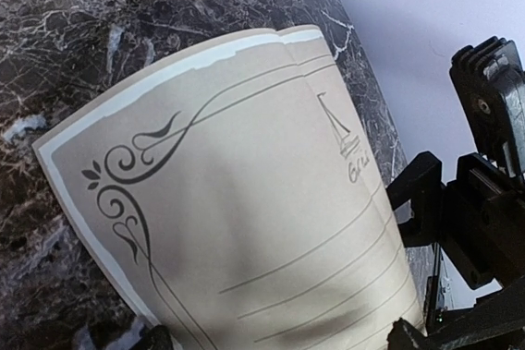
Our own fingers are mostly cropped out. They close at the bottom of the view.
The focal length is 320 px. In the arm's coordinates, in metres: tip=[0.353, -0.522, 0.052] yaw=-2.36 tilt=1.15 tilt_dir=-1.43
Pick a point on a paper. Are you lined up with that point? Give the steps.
Paper: pixel (217, 182)
Where the gripper would land if lowered vertically: (281, 342)
Offset right in the picture ≈ -0.035 m
Offset up in the picture ≈ 0.043 m
Picture right, in the arm's axes = (cos(yaw), sin(yaw)) = (cos(-2.36), sin(-2.36)) = (-0.710, -0.704)
Picture up, in the arm's axes = (-sin(yaw), cos(yaw)) = (0.704, -0.710)
Move = offset right × picture right + offset up × picture up = -0.035 × (-0.710, -0.704) + 0.043 × (0.704, -0.710) = (0.055, -0.006) m
Goal = tip + move = (0.353, -0.522) + (0.055, -0.006) = (0.408, -0.528) m
Length of the move = √(0.055² + (-0.006)²) = 0.055 m
Lined up (within 0.02 m)? 0.055 ≥ 0.02, so no
